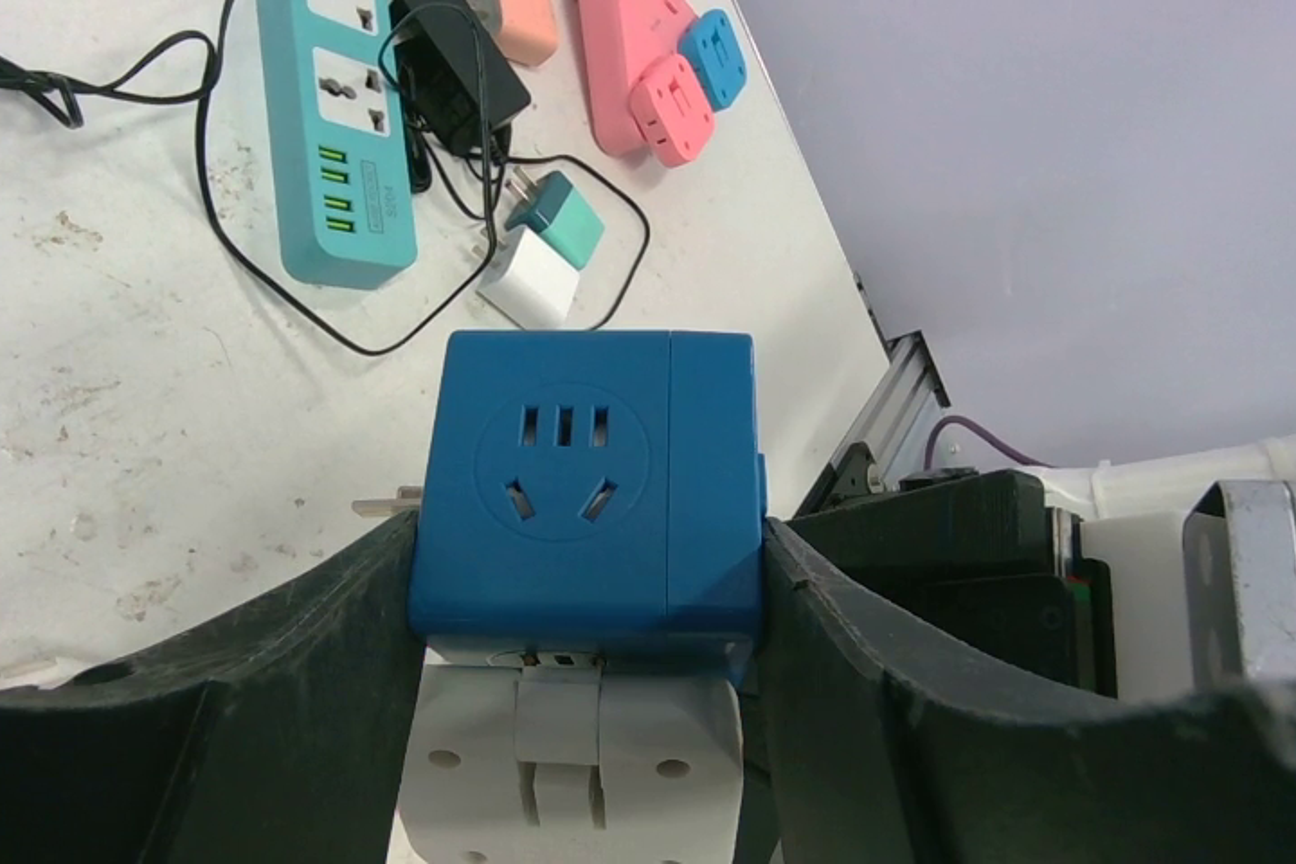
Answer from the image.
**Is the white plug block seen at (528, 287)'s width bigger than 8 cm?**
No

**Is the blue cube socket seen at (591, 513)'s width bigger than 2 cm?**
Yes

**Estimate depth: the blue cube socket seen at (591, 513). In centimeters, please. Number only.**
13.2

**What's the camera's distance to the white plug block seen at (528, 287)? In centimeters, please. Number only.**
40.3

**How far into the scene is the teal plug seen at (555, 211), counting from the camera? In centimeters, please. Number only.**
42.5

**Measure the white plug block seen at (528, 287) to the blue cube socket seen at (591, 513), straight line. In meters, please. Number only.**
0.290

